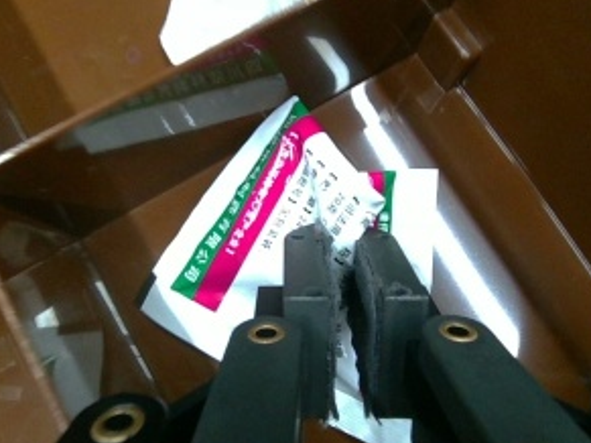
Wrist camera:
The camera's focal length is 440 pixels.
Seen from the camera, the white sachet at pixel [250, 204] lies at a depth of 10.0 cm.
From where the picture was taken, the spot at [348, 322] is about 9.4 cm away.
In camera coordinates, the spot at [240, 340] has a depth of 6.6 cm.
